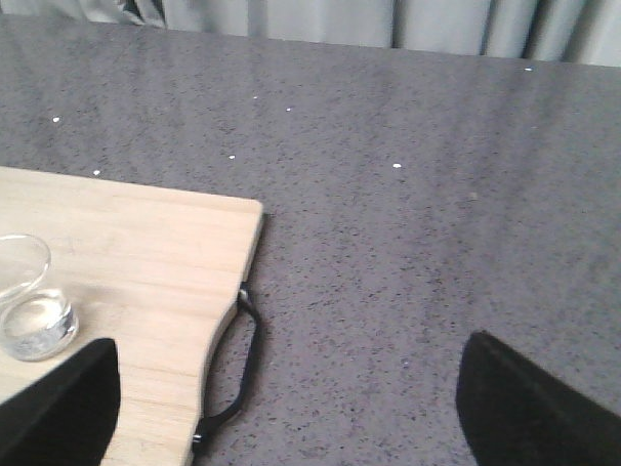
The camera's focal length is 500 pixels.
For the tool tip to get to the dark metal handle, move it 0.05 metres left, 0.12 metres down and 0.12 metres forward.
